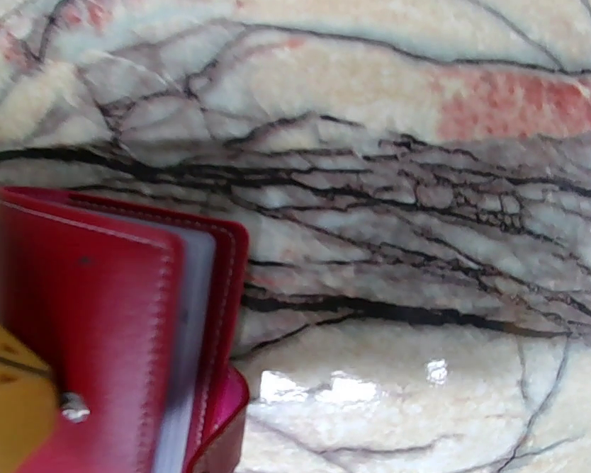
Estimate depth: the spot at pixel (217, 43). Approximately 12.9 centimeters.
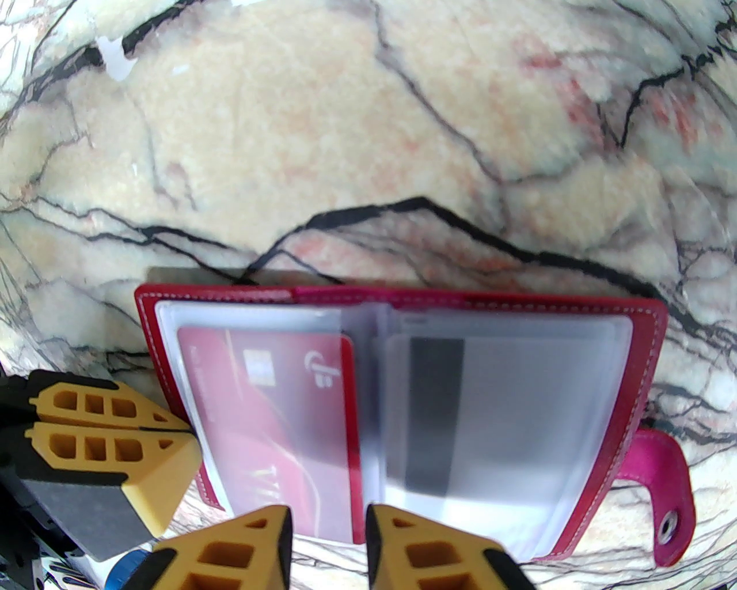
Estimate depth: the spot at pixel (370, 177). Approximately 8.8 centimeters.
